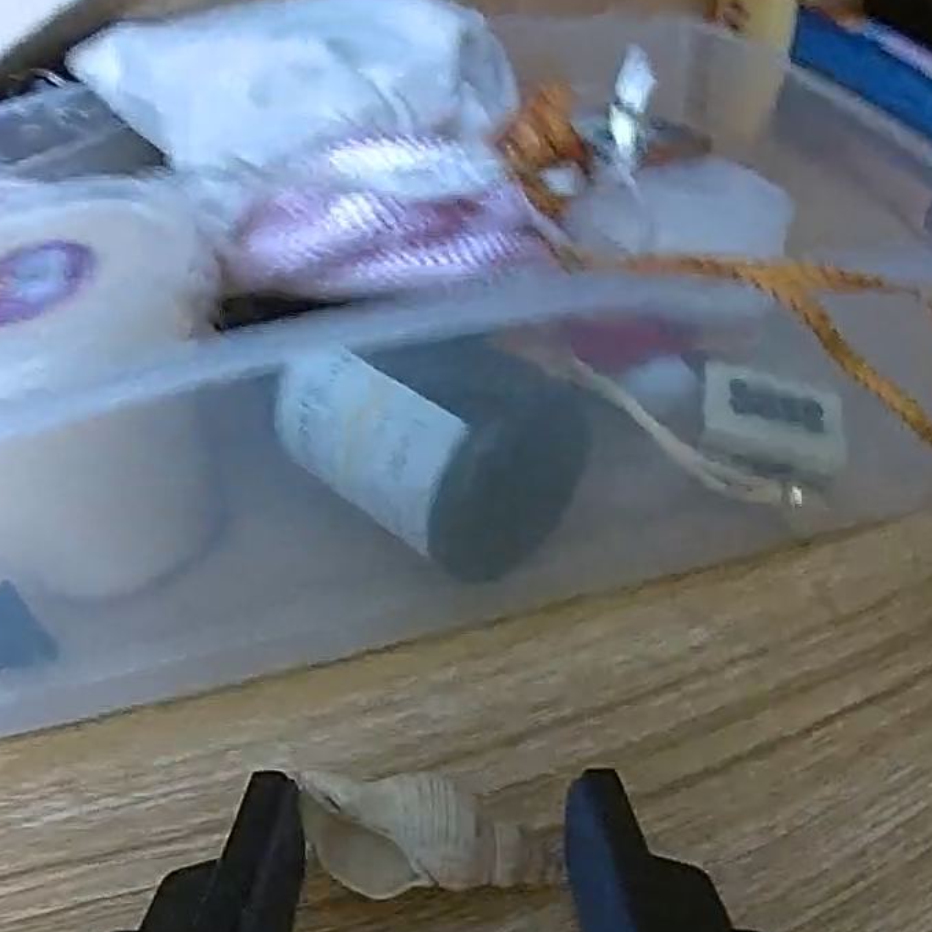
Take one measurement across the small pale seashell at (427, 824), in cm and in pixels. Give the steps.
Real size ≈ 1.9 cm
Endpoints: (426, 888), (429, 773)
Size in pixels = √((429 − 426)² + (888 − 773)²) = 115 px
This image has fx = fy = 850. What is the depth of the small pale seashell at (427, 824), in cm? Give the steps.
Depth = focal length × real size / size in pixels = 850 × 1.9 / 115 = 14.0 cm
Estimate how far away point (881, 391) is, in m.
0.130
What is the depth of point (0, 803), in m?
0.137
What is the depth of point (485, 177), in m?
0.139
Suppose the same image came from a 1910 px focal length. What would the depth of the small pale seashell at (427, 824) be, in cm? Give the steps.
Depth = focal length × real size / size in pixels = 1910 × 1.9 / 115 = 31.6 cm
